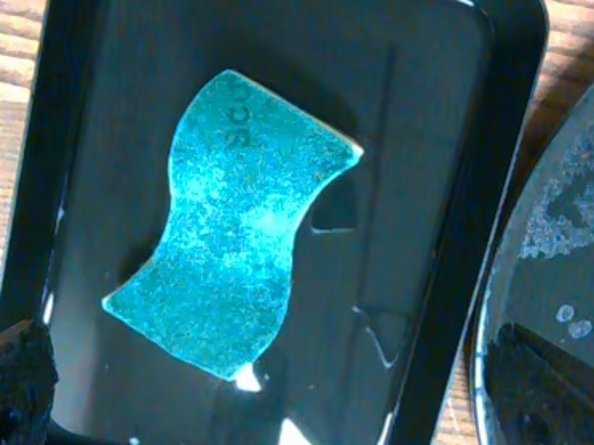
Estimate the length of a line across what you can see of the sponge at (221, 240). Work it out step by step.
Real size ≈ 11.5 cm
Edges: (169, 353), (287, 102)
Apparent size = √((287 − 169)² + (353 − 102)²) = 277 px
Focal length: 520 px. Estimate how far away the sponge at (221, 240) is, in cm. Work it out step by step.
Depth = focal length × real size ÷ apparent size = 520 × 11.5 ÷ 277 = 21.6 cm
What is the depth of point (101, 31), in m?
0.229
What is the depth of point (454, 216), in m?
0.236
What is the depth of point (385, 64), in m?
0.230
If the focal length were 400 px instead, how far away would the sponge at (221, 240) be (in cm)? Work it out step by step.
Depth = focal length × real size ÷ apparent size = 400 × 11.5 ÷ 277 = 16.6 cm
